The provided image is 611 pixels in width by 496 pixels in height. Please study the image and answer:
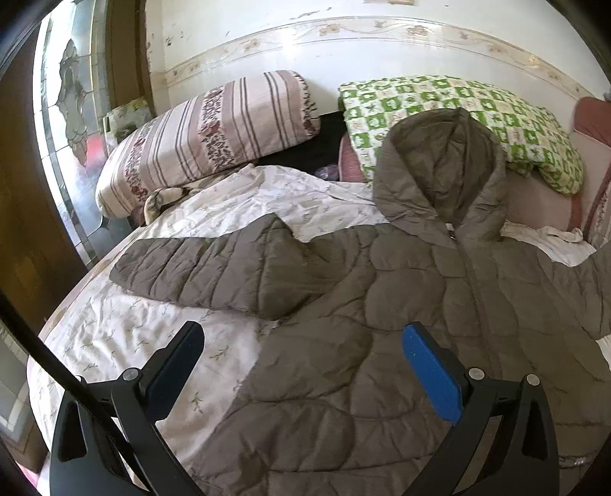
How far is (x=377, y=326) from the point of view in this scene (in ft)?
0.747

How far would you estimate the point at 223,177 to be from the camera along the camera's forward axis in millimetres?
583

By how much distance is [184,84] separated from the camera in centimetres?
75.5

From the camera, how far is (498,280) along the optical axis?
26.0cm

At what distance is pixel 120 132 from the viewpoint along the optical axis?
63.9 centimetres

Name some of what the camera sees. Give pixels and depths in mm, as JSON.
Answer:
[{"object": "green checked pillow", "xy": [476, 110], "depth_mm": 326}, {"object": "striped pillow", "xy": [206, 134], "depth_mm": 505}, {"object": "white sheet", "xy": [125, 335], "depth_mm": 249}, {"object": "brown quilted jacket", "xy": [382, 305], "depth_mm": 250}]

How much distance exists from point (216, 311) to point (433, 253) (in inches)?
12.77

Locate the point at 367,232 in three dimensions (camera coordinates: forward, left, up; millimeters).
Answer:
(379, -106, 37)

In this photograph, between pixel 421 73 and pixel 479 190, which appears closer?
pixel 479 190

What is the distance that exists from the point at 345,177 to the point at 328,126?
0.602 ft

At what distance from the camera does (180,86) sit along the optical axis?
2.505 ft

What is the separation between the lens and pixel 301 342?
218 millimetres

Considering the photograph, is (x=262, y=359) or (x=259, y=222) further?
(x=259, y=222)

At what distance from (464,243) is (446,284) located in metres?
0.127

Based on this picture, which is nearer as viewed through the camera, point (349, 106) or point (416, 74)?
point (349, 106)

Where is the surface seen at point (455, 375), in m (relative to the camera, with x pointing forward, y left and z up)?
(0.061, -0.053, -0.042)

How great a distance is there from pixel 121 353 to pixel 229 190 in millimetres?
456

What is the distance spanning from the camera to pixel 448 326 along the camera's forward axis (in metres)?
0.218
